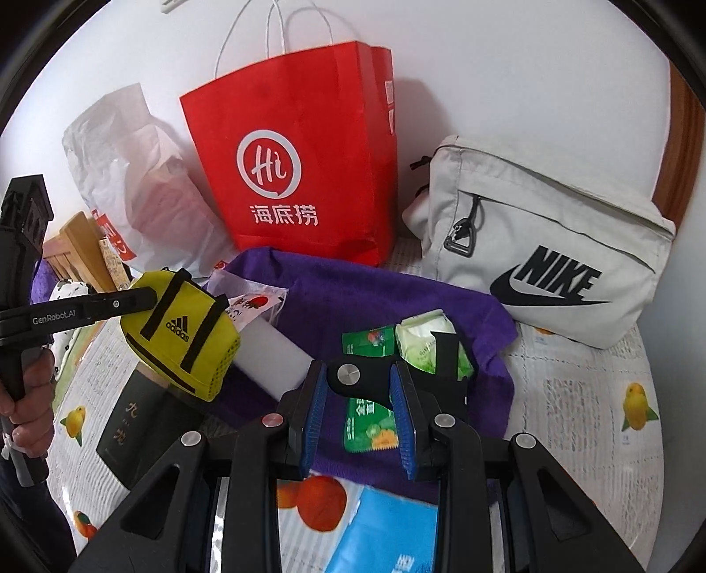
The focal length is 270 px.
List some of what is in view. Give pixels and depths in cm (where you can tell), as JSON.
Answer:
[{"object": "green packet", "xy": [368, 423], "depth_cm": 21.1}, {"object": "pouch", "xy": [181, 334], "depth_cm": 17.3}, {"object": "white foam block", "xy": [274, 352], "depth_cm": 23.2}, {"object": "tissue pack", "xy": [423, 339], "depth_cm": 24.6}, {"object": "black book", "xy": [128, 423]}, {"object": "purple towel", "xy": [353, 290], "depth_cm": 32.2}]

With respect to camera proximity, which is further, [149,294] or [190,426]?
[190,426]

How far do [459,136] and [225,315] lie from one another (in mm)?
277

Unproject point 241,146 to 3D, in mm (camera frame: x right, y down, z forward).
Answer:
(-130, -169, 243)

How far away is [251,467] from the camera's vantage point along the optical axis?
0.06 metres

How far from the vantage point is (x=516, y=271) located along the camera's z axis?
0.24 metres

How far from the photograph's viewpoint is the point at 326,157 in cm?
23.5

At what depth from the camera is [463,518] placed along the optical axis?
1.61 inches

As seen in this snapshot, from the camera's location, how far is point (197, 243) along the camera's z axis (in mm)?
346

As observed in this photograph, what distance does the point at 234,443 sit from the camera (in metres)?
0.07

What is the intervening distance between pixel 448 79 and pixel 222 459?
403 millimetres

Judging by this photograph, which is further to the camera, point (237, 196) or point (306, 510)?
point (237, 196)

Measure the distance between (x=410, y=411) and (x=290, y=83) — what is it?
0.27 meters

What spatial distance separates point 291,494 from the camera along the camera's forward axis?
183mm

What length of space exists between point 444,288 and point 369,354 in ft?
0.34

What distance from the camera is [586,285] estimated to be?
8.04 inches

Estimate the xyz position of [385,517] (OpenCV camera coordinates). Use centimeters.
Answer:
(1.6, 13.3, 12.6)
